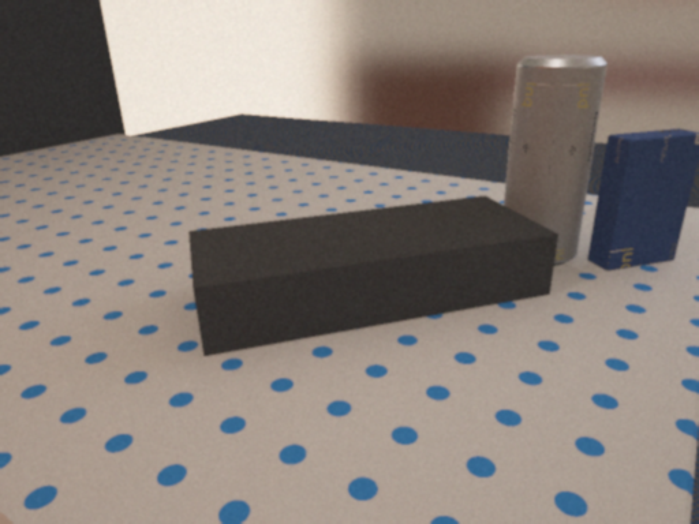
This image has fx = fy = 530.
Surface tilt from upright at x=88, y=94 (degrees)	0
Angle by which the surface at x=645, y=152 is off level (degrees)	90
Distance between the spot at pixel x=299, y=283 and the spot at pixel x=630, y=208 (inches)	8.7
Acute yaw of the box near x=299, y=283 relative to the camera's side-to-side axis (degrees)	17
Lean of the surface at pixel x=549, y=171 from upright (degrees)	0
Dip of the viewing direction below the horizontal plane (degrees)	24
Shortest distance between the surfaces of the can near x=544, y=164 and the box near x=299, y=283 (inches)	0.2
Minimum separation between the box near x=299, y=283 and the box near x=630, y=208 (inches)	2.2
